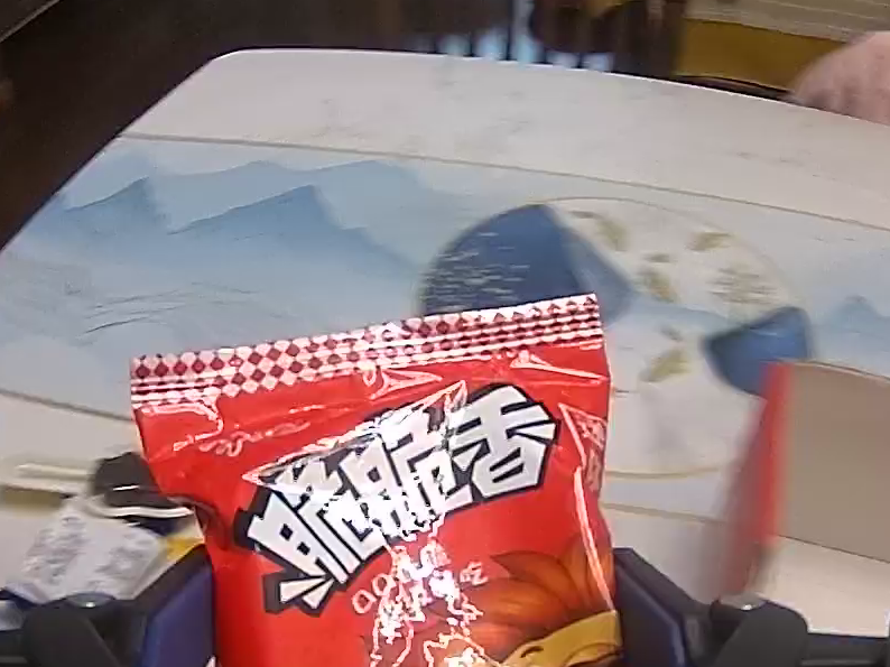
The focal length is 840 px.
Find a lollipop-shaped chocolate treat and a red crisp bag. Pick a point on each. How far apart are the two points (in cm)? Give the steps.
Lollipop-shaped chocolate treat: pixel (123, 484), depth ~ 38.4 cm
Red crisp bag: pixel (404, 535), depth ~ 12.3 cm
Difference in the image plane ~ 14.4 cm
Depth difference = 38.4 - 12.3 = 26.1 cm
Total distance = sqrt(difference in the image plane**2 + depth difference**2) = sqrt(14.4**2 + 26.1**2) = 29.8 cm
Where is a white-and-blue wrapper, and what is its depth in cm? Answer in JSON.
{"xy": [77, 556], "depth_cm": 35.9}
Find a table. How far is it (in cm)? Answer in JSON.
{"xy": [324, 132], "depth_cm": 65.2}
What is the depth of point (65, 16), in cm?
280.6
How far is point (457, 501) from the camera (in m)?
0.125
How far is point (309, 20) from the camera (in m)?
2.667
